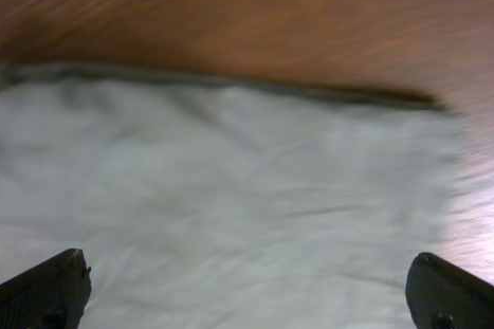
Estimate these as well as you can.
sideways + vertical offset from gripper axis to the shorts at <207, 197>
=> 0.026 m to the left / 0.051 m down
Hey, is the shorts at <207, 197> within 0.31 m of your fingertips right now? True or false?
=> true
